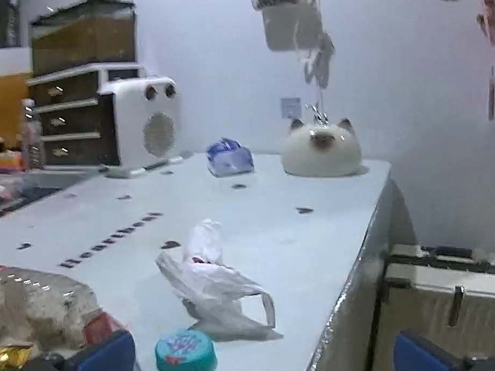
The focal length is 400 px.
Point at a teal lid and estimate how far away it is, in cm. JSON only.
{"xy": [185, 354], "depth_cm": 29.5}
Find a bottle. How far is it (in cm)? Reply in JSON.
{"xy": [25, 301], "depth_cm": 30.2}
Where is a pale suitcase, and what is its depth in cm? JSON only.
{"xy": [447, 301], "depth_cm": 79.6}
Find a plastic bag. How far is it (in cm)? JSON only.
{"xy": [219, 286], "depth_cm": 33.8}
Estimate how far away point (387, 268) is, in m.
0.894
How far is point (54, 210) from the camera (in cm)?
72.0
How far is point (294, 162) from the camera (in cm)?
83.7
